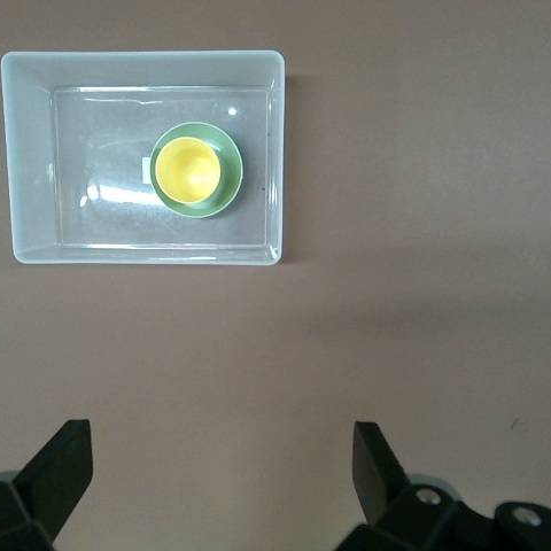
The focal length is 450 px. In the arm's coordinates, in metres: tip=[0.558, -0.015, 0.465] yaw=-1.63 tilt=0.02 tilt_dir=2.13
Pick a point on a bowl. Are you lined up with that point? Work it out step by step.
Bowl: at (230, 191)
Spot straight below the gripper: (250, 291)
Offset right in the image ~ -0.021 m
Offset up in the image ~ 0.133 m
Image right, in the arm's axes = (cos(yaw), sin(yaw)) = (cos(-1.63), sin(-1.63)) = (-0.059, -0.998)
Image up, in the arm's axes = (-sin(yaw), cos(yaw)) = (0.998, -0.059)
Move = offset right * image right + offset up * image up = -0.021 * (-0.059, -0.998) + 0.133 * (0.998, -0.059) = (0.134, 0.013) m
Target = tip + move = (0.558, -0.015) + (0.134, 0.013) = (0.692, -0.002) m
Distance to move = sqrt(0.134**2 + 0.013**2) = 0.135 m
Lined up (within 0.02 m)? 0.135 >= 0.02, so no
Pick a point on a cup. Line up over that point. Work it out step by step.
Cup: at (187, 170)
Spot straight below the gripper: (250, 291)
Offset right in the image ~ -0.070 m
Offset up in the image ~ 0.157 m
Image right, in the arm's axes = (cos(yaw), sin(yaw)) = (cos(-1.63), sin(-1.63)) = (-0.059, -0.998)
Image up, in the arm's axes = (-sin(yaw), cos(yaw)) = (0.998, -0.059)
Move = offset right * image right + offset up * image up = -0.070 * (-0.059, -0.998) + 0.157 * (0.998, -0.059) = (0.161, 0.061) m
Target = tip + move = (0.558, -0.015) + (0.161, 0.061) = (0.719, 0.046) m
Distance to move = sqrt(0.161**2 + 0.061**2) = 0.172 m
Already lined up (within 0.02 m)? 0.172 >= 0.02, so no
